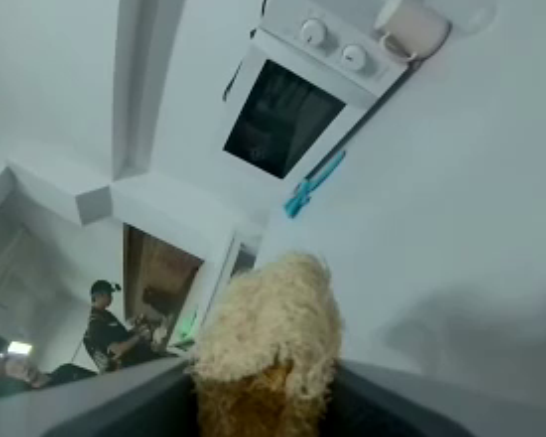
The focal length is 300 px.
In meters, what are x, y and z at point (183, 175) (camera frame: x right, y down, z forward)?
(-0.488, -0.234, 1.579)

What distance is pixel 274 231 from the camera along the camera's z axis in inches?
30.90

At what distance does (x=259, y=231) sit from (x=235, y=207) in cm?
19.8

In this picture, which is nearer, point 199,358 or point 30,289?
point 199,358

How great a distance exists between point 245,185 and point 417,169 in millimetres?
1215

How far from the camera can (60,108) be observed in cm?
115.2

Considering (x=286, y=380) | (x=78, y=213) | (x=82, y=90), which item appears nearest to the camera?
(x=286, y=380)

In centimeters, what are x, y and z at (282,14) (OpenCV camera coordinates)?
(1.8, -30.9, 40.1)

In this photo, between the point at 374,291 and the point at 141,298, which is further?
the point at 141,298

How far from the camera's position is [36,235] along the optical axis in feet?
10.452

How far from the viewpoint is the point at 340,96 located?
1.629ft

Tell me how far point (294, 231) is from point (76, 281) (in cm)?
473.1

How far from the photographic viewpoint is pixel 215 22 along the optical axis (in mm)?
864

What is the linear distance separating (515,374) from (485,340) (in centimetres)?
3.3

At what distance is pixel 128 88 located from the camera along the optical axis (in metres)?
1.117

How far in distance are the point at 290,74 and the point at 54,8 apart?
96.4 centimetres

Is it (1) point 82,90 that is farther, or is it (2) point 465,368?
(1) point 82,90

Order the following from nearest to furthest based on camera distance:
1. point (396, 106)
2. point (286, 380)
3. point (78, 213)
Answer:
point (286, 380) → point (396, 106) → point (78, 213)

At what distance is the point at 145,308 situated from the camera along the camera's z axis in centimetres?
417.2

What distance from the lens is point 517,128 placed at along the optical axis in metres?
0.215

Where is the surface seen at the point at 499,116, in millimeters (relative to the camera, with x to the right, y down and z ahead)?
(216, -95, 240)

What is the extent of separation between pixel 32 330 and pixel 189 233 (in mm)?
4168

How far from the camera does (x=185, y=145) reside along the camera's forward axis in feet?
4.555
